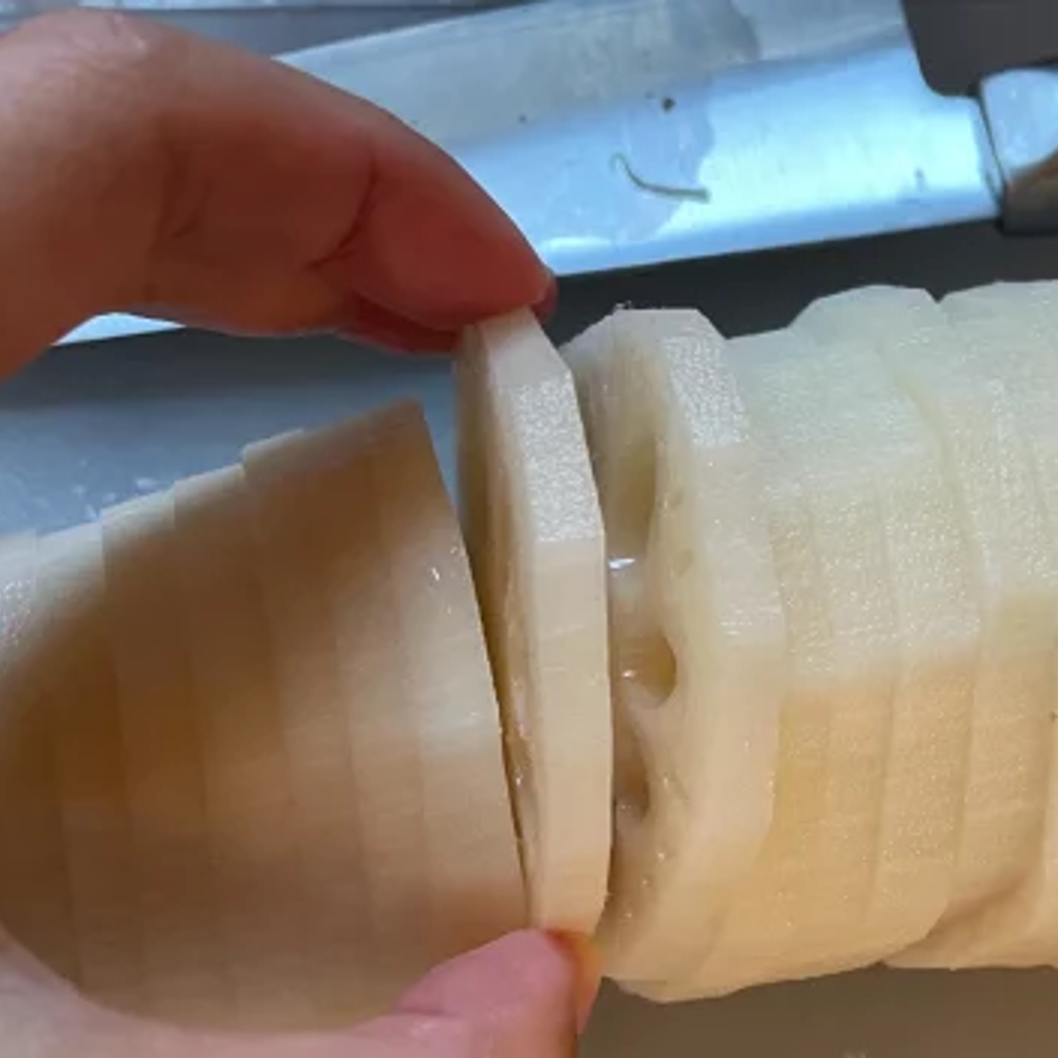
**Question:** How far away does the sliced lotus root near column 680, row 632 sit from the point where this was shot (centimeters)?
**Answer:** Roughly 29.0 cm

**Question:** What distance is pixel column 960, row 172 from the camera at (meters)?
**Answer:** Roughly 0.357 m

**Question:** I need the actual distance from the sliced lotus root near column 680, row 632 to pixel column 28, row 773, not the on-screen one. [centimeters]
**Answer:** Roughly 6.3 cm

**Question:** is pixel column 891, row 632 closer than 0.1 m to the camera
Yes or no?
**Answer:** No

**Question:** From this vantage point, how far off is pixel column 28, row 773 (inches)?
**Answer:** Roughly 11.4 in

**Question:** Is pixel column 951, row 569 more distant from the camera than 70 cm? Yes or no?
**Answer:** No

